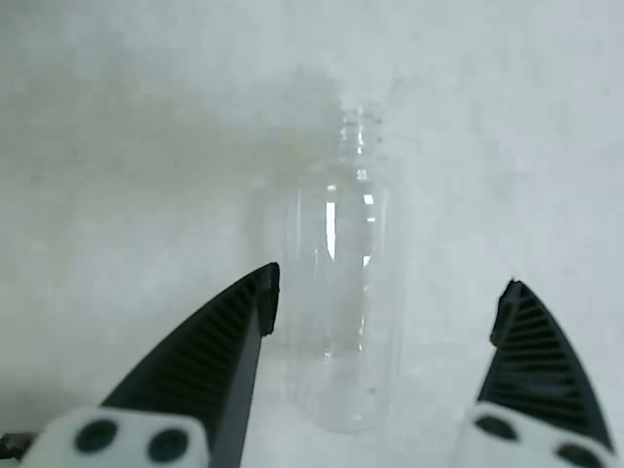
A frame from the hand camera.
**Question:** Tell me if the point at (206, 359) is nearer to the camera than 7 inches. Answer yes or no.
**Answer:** Yes.

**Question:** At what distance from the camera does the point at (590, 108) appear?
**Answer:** Around 6.5 inches.

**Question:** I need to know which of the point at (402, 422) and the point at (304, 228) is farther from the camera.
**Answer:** The point at (402, 422).

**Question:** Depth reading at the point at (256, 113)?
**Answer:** Around 6.1 inches.

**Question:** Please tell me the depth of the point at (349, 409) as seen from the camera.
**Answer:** Around 7.5 inches.

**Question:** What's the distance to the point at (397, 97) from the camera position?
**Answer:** Around 6.2 inches.

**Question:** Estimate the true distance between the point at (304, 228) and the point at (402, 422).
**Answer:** Around 3.9 inches.

